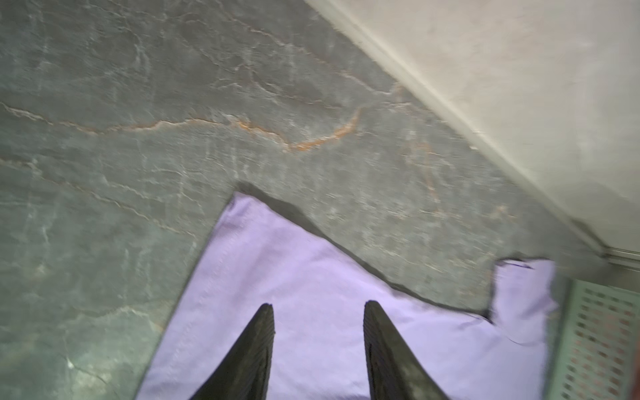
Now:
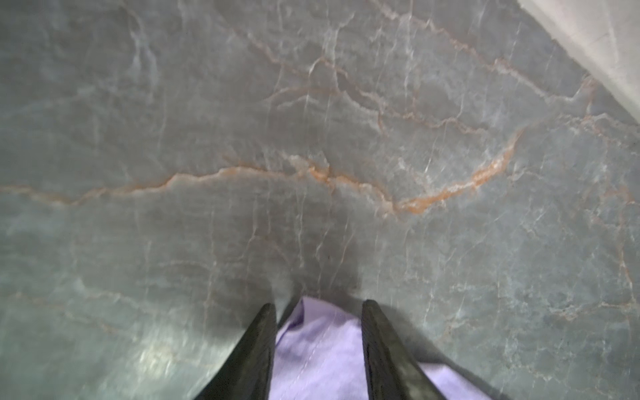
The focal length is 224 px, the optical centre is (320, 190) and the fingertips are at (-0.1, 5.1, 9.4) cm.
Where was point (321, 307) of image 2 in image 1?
[246, 198]
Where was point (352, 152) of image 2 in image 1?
[263, 114]
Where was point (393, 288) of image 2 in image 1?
[292, 193]
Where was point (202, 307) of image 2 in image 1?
[177, 197]
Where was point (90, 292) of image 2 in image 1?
[110, 184]
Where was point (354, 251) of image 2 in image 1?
[267, 170]
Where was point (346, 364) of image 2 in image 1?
[264, 232]
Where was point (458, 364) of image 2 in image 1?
[335, 241]
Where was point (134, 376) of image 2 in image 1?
[137, 235]
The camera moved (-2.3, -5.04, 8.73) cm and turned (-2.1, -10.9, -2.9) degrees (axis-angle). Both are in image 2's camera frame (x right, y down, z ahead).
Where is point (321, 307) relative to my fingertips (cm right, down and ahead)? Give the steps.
In image 1: (246, 198)
Lens distortion: small
Without the rotation = (246, 198) rotated by (2.1, 10.9, 2.9) degrees = (291, 187)
Parallax in y = 187 - 307 = -120 px
Pixels from centre = 187 - 190 = -3 px
Depth = (focal length * move down - pixels from centre * move ahead) / parallax = (224 * (-5.04) - (-3) * 8.73) / (-120) = (-1128.96 - (-26.19)) / (-120) = -1102.77 / (-120) = 9.2 cm
Right of the camera: about 0.1 cm
Down from the camera: about 4.5 cm
Offset = (right, down, depth) - fingertips = (0.1, 4.5, 9.2) - (-0.1, 5.1, 9.4) = (0.2, -0.6, -0.2) cm
Between the fingers? yes
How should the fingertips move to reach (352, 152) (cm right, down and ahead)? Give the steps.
In image 1: (263, 114)
Lens distortion: small, but non-square pixels can throw off triangulation
Depth: about 9.9 cm
Right of the camera = (x - centre x) * depth / focal length = (352 - 320) * 9.9 / 224 = 1.4 cm
Down from the camera = (y - centre y) * depth / focal length = (152 - 190) * 9.9 / 224 = -1.7 cm
Offset = (right, down, depth) - fingertips = (1.4, -1.7, 9.9) - (-0.1, 5.1, 9.4) = (1.5, -6.8, 0.5) cm
Between the fingers? no
